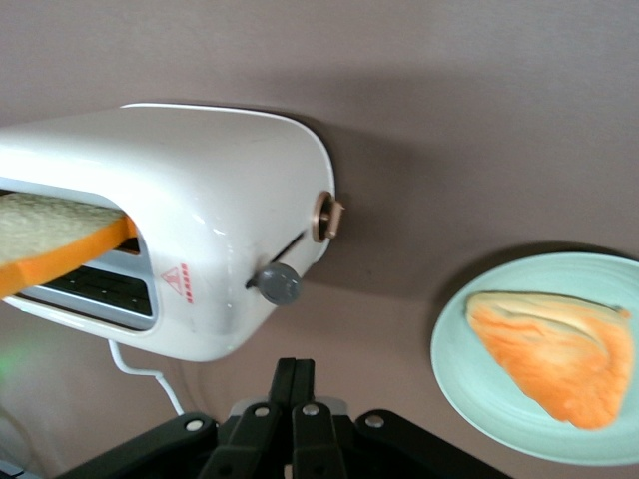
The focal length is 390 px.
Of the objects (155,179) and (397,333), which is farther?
(397,333)

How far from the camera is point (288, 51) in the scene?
29.4 cm

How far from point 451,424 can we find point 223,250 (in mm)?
324

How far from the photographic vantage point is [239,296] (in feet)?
0.657

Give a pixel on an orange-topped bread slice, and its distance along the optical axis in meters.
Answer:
[555,350], 0.272 meters

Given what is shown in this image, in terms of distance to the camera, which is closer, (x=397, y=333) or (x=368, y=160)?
(x=368, y=160)

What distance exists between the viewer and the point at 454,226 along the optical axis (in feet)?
1.001

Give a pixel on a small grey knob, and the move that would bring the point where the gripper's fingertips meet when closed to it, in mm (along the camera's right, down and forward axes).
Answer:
[279,284], offset (-13, -30, 45)

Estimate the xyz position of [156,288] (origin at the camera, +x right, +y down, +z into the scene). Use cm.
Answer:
(-9.1, 2.7, 20.9)

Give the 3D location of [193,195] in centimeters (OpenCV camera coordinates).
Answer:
(-6.3, -2.2, 18.5)

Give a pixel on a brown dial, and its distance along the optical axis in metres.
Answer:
[327, 215], 0.290 metres

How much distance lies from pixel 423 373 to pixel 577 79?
0.901 feet

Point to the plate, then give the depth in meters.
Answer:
(459,369), 0.347 meters

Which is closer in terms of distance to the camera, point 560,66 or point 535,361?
point 560,66

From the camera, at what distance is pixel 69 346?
1.890 ft

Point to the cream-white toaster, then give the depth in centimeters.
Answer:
(211, 200), 18.8 centimeters

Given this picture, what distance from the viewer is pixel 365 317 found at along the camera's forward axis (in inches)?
14.57

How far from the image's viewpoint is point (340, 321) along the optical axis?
38.2 centimetres

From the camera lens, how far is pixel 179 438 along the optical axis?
3.79 inches

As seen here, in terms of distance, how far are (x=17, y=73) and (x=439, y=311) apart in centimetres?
48.4

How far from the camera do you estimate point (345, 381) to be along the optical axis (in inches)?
16.25

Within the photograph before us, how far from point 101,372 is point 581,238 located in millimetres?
634
